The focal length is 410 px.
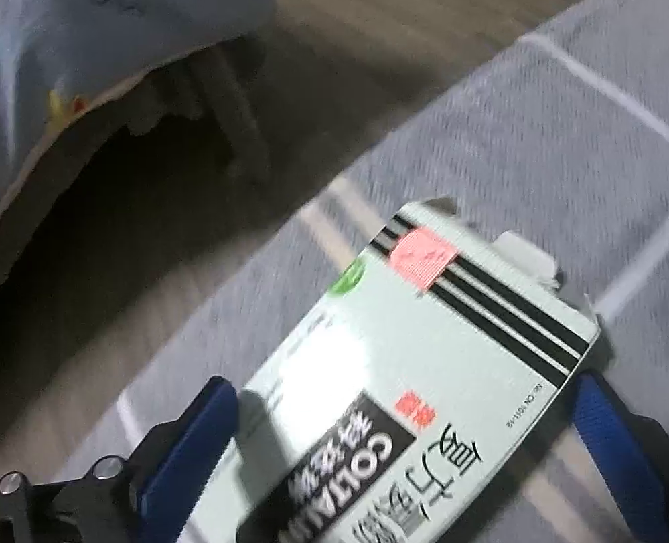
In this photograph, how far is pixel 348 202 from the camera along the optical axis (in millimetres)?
155

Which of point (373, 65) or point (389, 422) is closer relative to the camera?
point (389, 422)

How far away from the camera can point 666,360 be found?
0.094 meters

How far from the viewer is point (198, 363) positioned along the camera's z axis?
152mm

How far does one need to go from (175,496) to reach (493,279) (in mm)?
97

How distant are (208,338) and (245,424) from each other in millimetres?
47

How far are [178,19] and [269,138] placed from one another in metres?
0.232

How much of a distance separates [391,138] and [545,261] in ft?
0.265

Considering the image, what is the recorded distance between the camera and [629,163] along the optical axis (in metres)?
0.120

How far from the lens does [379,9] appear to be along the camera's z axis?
0.599 meters

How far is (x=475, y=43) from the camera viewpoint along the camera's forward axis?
488mm

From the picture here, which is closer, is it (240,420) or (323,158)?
(240,420)

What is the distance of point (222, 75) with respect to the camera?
16.88 inches

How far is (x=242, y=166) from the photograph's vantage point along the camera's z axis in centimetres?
49.6

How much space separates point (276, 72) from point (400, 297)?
0.600m

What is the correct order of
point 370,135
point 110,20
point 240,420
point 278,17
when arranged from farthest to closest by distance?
point 278,17 > point 370,135 > point 110,20 > point 240,420

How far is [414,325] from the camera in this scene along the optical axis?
11.0 centimetres

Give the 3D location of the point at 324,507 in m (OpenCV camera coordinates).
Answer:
(-0.005, 0.064, 0.099)

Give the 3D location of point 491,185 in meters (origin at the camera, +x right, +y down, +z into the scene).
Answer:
(0.056, -0.031, 0.137)

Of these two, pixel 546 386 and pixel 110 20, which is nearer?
pixel 546 386

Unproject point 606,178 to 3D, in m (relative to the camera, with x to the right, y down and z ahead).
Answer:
(0.096, -0.034, 0.122)

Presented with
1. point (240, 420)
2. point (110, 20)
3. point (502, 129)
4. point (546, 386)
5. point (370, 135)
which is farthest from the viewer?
point (370, 135)

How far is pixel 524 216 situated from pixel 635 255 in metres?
0.041
